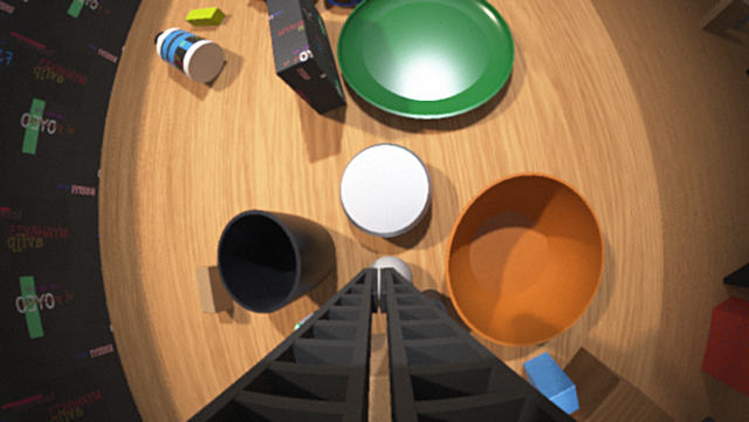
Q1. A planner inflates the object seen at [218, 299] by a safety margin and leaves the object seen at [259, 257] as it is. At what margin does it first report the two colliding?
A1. 7.3 cm.

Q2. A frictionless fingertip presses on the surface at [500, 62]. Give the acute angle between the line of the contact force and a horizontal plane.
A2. 64 degrees.

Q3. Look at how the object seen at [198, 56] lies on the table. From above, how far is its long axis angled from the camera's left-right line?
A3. 34 degrees.

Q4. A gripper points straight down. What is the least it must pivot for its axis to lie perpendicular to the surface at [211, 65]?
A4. 90 degrees.

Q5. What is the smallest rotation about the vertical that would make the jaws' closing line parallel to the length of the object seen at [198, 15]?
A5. 23 degrees.

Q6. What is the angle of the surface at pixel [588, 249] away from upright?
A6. 11 degrees.

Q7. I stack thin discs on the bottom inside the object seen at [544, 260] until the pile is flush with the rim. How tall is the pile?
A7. 6.5 cm.

